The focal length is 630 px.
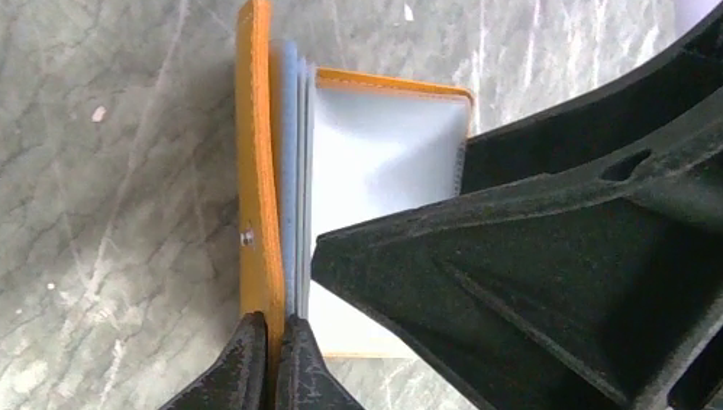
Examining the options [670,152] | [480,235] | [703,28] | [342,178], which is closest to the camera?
[670,152]

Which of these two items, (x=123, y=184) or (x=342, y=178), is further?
(x=342, y=178)

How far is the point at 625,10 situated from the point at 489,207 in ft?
1.055

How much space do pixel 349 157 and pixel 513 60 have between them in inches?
5.80

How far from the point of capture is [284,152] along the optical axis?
0.136m

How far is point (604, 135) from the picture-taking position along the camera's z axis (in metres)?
0.188

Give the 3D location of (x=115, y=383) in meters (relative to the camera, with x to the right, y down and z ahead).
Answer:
(-0.074, 0.054, 0.179)

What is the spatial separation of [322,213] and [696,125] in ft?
0.390

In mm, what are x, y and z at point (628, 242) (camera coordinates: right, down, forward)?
(50, 7, 123)

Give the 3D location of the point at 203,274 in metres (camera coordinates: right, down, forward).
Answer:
(-0.051, 0.022, 0.198)

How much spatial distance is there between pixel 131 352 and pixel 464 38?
0.633 ft

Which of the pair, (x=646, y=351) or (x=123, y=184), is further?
(x=123, y=184)

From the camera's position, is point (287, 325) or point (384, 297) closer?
point (287, 325)

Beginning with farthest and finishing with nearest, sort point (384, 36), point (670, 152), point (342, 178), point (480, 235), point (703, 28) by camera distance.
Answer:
1. point (384, 36)
2. point (342, 178)
3. point (703, 28)
4. point (480, 235)
5. point (670, 152)

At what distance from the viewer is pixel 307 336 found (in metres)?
0.123

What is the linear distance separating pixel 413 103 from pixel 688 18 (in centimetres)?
37.3

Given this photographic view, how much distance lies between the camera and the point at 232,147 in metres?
0.200

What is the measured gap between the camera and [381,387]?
27.6 cm

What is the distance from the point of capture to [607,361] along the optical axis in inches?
5.09

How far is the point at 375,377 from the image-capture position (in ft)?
0.893

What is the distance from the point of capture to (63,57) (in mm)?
157

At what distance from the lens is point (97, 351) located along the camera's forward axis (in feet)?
0.569

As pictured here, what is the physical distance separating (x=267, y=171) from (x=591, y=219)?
6.4 cm
